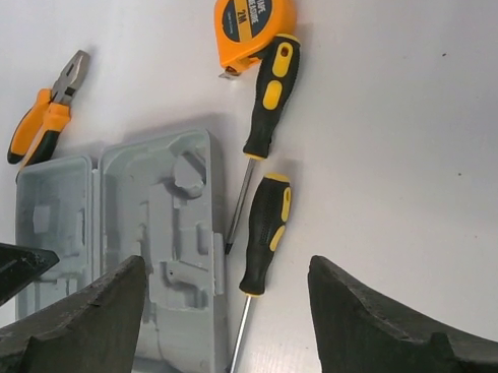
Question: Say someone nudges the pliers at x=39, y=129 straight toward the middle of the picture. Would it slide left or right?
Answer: Right

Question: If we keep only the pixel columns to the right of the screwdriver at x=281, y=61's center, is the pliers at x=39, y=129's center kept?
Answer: No

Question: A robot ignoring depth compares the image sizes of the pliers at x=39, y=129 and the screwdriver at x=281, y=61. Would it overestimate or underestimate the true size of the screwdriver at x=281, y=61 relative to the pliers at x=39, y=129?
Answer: Overestimate

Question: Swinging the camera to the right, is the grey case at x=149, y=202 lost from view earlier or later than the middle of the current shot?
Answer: Earlier

